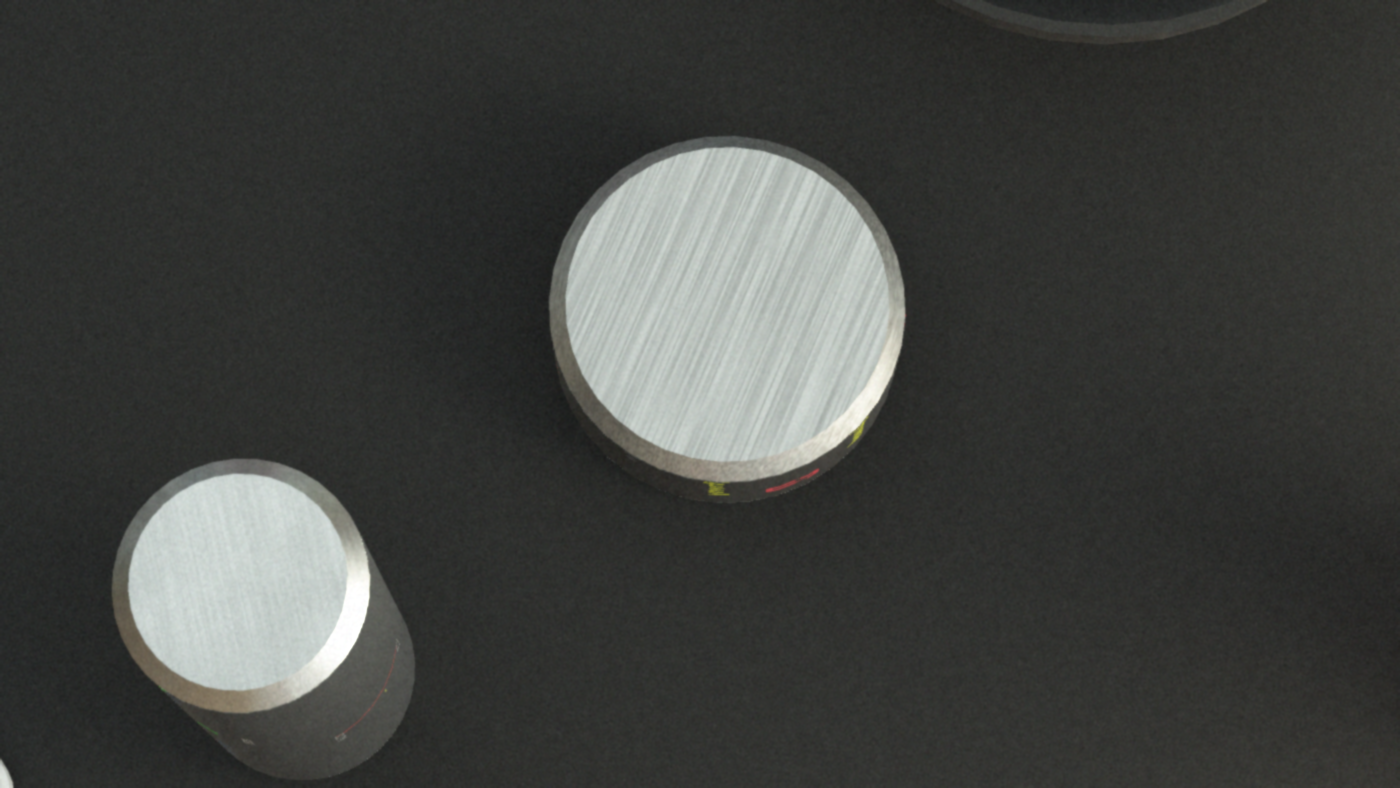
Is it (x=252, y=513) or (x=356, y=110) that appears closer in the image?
(x=252, y=513)

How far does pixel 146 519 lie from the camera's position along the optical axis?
0.727 metres

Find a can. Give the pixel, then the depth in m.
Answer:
(726, 318), 0.838 m

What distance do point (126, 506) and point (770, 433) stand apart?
16.1cm

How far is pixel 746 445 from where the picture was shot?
0.831 meters

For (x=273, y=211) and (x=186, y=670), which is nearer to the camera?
(x=186, y=670)

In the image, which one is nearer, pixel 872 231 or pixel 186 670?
pixel 186 670

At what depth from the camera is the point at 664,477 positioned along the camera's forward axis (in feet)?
2.762

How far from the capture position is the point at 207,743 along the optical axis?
850 mm

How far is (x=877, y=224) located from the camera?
0.846 meters

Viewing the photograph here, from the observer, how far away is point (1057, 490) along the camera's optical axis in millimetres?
865

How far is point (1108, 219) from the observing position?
34.63 inches

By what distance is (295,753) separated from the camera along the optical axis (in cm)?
79.3

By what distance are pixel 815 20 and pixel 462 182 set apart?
0.322ft

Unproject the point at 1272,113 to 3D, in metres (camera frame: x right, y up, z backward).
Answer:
(0.144, 0.070, -0.886)

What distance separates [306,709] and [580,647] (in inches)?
5.04

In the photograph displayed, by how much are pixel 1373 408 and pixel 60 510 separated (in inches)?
12.72

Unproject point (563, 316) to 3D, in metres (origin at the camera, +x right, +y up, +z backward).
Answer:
(-0.032, 0.018, -0.838)
